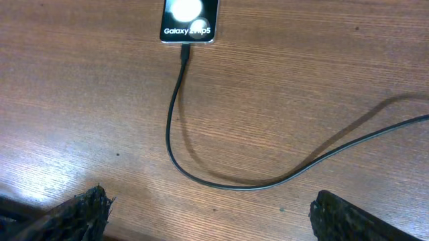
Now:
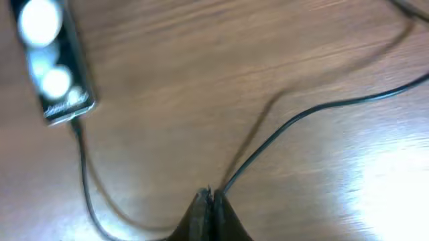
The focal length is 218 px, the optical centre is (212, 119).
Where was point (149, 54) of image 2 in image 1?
[285, 16]
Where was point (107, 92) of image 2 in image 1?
[228, 35]
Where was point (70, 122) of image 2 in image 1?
[181, 47]
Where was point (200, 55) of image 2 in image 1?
[335, 34]
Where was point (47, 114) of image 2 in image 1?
[165, 31]
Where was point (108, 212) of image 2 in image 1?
[180, 142]
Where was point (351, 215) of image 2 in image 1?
out of view
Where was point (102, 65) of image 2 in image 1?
[234, 10]
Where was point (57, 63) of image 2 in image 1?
out of view
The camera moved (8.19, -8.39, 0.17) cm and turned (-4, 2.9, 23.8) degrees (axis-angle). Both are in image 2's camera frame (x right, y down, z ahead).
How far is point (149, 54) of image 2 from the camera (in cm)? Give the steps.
In image 1: (285, 16)
Lens distortion: small
With the camera's turn undone = (285, 16) rotated by (4, -2.9, -23.8) degrees = (224, -21)
Parallax in x = 224 - 149 = 75 px
Pixels from centre = 224 - 212 = 12 px
Depth = (focal length * move right - pixels from centre * move ahead) / parallax = (218 * 8.19 - 12 * 0.17) / 75 = (1785.42 - 2.04) / 75 = 1783.38 / 75 = 23.8 cm
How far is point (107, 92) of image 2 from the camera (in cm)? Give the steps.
In image 1: (228, 35)
Lens distortion: small
With the camera's turn undone = (228, 35) rotated by (4, -2.9, -23.8) degrees = (178, 20)
Parallax in y = 20 - 92 = -72 px
Pixels from centre = 20 - 119 = -99 px
Depth = (focal length * move down - pixels from centre * move ahead) / parallax = (218 * (-8.39) - (-99) * 0.17) / (-72) = (-1829.02 - (-16.83)) / (-72) = -1812.19 / (-72) = 25.2 cm
